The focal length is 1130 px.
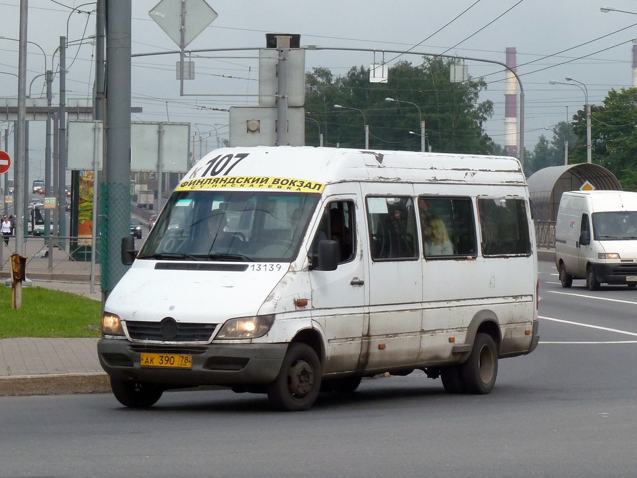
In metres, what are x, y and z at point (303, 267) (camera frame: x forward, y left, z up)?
(9.38, 0.13, -0.24)

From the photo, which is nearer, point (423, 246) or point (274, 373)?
point (274, 373)

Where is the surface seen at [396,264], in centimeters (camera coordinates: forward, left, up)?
(1039, -72, -23)

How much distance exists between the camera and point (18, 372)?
10.9 metres

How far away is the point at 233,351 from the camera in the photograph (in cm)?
880

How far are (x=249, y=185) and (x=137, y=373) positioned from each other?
1957 millimetres

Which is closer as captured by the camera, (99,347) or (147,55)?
(99,347)

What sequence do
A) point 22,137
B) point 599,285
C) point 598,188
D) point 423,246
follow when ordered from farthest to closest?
point 598,188, point 599,285, point 22,137, point 423,246

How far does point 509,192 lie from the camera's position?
12211mm

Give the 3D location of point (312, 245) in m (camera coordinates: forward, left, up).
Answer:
(9.55, 0.05, -0.06)

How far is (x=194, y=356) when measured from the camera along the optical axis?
884cm

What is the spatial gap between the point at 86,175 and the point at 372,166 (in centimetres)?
3200

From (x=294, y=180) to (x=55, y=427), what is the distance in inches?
117

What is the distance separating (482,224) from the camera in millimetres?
11664

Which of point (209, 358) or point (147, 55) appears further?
point (147, 55)

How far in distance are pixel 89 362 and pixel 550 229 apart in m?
43.9

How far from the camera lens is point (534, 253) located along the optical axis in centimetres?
1245

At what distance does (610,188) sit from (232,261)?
42.3 meters

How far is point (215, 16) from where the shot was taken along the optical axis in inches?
668

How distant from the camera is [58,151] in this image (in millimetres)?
50406

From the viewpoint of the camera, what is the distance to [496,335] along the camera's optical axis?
465 inches

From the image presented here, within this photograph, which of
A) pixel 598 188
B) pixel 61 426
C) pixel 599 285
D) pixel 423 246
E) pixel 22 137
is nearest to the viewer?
pixel 61 426

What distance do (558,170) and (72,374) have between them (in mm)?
44363
